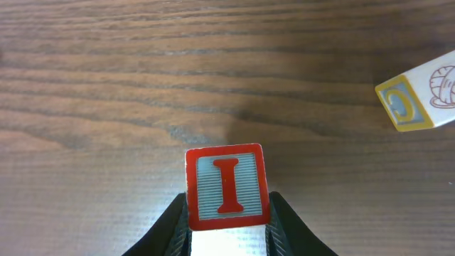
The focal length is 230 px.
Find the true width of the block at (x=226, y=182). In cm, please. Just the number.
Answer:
2.9
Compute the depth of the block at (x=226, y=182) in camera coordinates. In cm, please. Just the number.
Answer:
8.7
